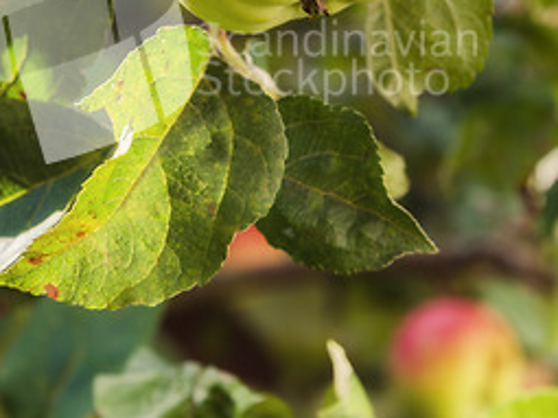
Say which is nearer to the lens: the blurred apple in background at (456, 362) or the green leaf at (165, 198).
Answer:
the green leaf
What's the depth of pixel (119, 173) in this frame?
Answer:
313 mm
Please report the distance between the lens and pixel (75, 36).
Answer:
365 mm
